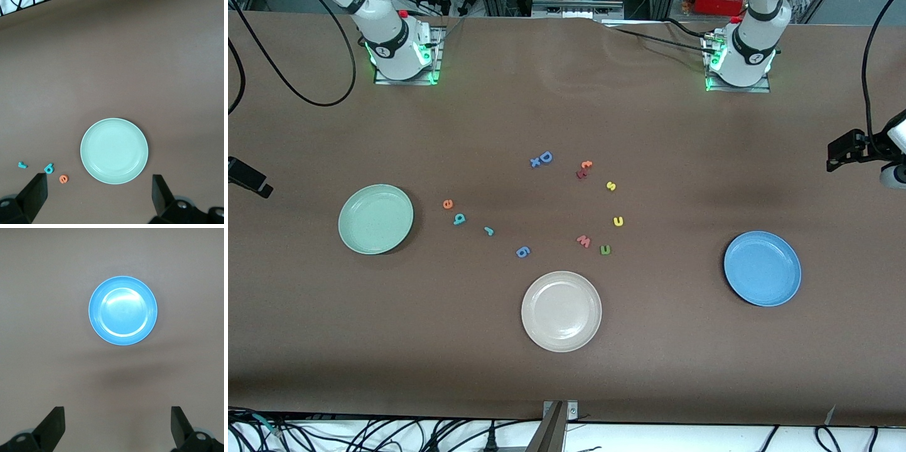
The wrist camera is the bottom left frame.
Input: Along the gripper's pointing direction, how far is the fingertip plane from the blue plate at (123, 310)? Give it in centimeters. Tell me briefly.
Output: The axial distance from the jaws to the blue plate at (123, 310) is 38.3 centimeters.
